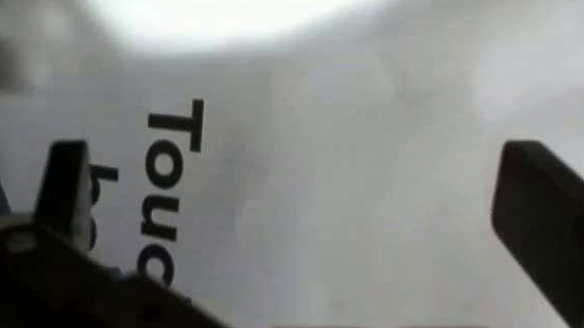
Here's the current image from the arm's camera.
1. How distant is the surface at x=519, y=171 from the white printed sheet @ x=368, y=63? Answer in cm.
7.4 centimeters
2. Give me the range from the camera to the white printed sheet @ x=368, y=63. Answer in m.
0.227 meters
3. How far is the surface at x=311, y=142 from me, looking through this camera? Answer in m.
0.233 meters
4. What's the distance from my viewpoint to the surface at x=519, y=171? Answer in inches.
6.4 inches
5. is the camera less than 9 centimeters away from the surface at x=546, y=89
No
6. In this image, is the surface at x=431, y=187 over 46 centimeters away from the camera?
No
